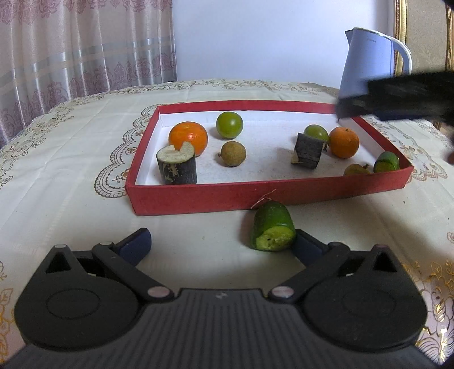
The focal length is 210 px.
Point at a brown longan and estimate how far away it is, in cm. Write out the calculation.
Position in the image: (233, 153)
Opposite edges: (220, 154), (246, 154)
Size in the image = 246 − 220 = 26 px
Real size ≈ 2.6 cm
Distance = focal length × real size ÷ size in the image = 210 × 2.6 ÷ 26 = 21.0 cm
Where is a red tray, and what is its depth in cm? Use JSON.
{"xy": [204, 196], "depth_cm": 15.5}
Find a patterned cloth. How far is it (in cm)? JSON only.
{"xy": [71, 176], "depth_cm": 21.0}
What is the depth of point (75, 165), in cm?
22.7
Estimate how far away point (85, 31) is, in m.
0.58
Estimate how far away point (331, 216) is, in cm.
16.7
